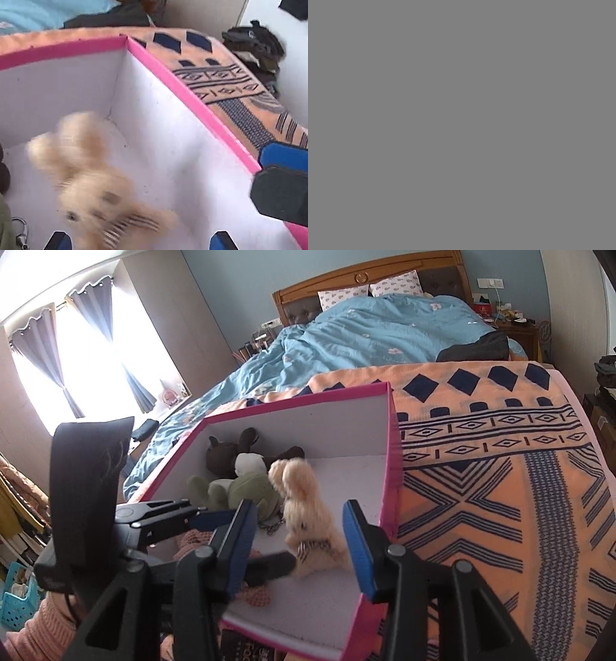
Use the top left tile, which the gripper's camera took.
Q1. Which has the larger depth value, the surface at (x=265, y=43) or the cream plush rabbit seen at (x=96, y=201)?
A1. The surface at (x=265, y=43).

Q2. Measure the straight-line distance from the surface at (x=294, y=19) to the cream plush rabbit seen at (x=96, y=201). No need to be exact.
A2. 1673 millimeters.

Q3. What's the camera's distance to the pink-rimmed white box seen at (x=182, y=91)? No need to be exact.
A3. 194 millimeters.

Q4. Give me the range from the camera to the surface at (x=210, y=137). No need to be exact.
A4. 181 millimeters.

